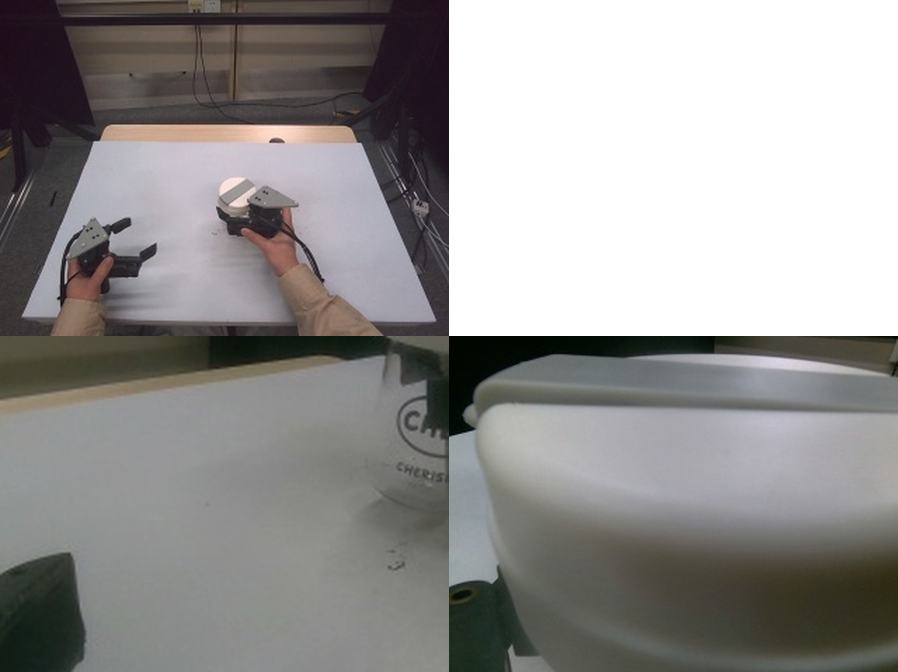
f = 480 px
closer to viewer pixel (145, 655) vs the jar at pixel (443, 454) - pixel (145, 655)
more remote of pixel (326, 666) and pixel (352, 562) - pixel (352, 562)
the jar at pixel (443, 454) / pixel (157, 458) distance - 19.1 cm
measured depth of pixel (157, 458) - 34.7 cm
